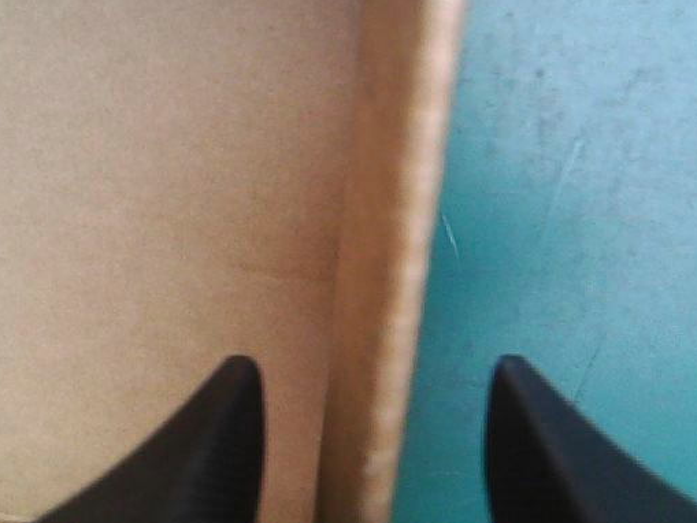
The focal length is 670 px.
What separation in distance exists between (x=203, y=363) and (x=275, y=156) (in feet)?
0.191

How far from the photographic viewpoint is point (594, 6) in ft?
0.485

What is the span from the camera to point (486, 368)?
175 mm

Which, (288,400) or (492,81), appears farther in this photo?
(288,400)

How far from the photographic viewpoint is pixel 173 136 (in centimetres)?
16.4

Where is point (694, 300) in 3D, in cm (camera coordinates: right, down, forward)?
(8.4, 0.9, 16.5)

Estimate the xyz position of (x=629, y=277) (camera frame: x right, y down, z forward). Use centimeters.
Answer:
(6.8, 0.4, 16.4)

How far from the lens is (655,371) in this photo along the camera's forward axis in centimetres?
17.1

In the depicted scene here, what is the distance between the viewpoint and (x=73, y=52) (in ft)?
0.525

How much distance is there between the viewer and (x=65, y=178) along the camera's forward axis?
0.169 m

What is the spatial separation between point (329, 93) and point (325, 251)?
0.039 meters

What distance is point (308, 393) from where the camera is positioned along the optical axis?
180mm

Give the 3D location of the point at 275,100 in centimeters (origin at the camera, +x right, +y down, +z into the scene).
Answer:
(-1.7, -3.8, 16.0)

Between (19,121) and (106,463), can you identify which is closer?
(19,121)

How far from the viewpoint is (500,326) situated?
171mm

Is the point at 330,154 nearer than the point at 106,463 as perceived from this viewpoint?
Yes

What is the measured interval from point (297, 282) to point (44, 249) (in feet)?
0.212

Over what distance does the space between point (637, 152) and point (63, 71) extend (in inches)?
5.37

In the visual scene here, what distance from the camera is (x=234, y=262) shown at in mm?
172

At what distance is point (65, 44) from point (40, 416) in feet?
0.322

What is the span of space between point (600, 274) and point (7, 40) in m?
0.152
